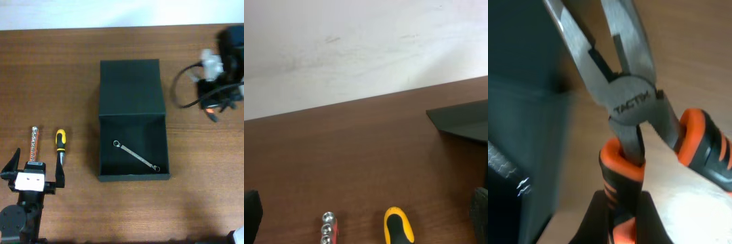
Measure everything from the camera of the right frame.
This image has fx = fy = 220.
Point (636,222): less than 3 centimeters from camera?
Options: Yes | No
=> No
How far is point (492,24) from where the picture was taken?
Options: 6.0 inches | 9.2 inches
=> 9.2 inches
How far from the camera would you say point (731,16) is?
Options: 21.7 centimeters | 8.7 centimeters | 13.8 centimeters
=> 21.7 centimeters
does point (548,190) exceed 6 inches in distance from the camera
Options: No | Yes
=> Yes
